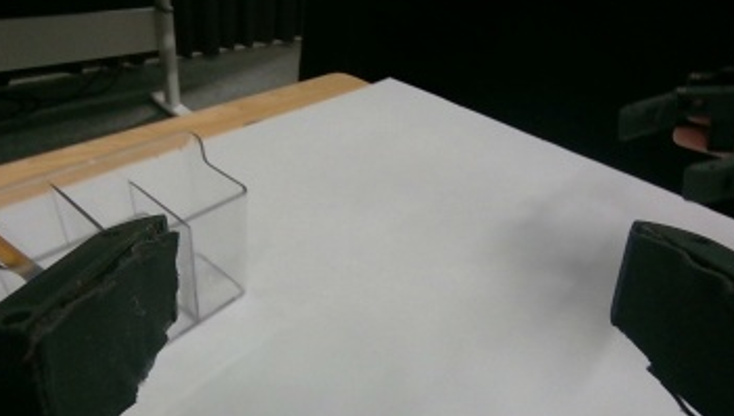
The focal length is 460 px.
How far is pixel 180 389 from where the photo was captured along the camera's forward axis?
249 millimetres

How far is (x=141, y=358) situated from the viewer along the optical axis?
75 millimetres

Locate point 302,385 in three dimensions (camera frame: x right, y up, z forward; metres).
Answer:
(-0.039, -0.105, 0.265)

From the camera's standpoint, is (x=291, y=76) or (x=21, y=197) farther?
(x=291, y=76)

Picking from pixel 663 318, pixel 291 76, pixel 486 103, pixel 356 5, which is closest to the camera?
pixel 663 318

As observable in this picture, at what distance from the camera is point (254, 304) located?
1.016 feet

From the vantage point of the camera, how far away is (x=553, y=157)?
580 mm

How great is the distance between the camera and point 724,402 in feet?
0.225

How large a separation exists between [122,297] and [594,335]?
0.351m

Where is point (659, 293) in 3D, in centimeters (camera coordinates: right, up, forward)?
(5.1, -1.5, 8.0)

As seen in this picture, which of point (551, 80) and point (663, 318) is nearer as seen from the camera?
point (663, 318)

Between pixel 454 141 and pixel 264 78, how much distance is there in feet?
6.262

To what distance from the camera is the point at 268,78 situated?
229.1 cm

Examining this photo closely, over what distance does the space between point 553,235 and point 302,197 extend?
241mm

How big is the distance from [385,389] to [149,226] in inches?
8.85

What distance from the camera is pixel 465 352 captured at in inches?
12.04

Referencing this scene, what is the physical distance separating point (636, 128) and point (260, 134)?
1.180 feet

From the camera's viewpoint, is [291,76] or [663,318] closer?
[663,318]

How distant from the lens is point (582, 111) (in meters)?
1.140

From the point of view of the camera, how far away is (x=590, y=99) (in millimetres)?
1114

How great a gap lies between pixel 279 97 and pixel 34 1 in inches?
63.30

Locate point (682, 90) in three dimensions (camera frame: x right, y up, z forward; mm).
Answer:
(224, 83, 331)

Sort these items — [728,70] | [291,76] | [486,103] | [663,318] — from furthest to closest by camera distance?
[291,76] > [486,103] > [728,70] > [663,318]
